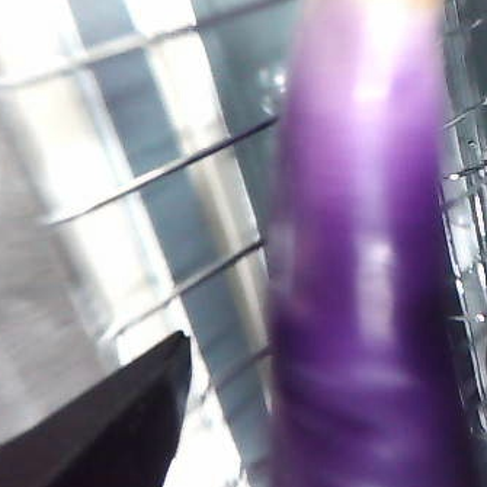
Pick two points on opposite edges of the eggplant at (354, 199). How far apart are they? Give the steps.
Real size: about 2.7 cm
Edge pixels: (276, 205), (437, 194)
Size in pixels = sqrt((437 - 276)^2 + (205 - 194)^2) = 161 px
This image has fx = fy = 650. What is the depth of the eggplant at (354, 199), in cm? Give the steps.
Distance = focal length * real size / size in pixels = 650 * 2.7 / 161 = 10.9 cm
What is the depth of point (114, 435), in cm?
8.8
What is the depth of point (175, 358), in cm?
10.9
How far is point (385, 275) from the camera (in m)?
0.101
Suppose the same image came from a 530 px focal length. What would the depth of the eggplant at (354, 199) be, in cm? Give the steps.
Distance = focal length * real size / size in pixels = 530 * 2.7 / 161 = 8.9 cm
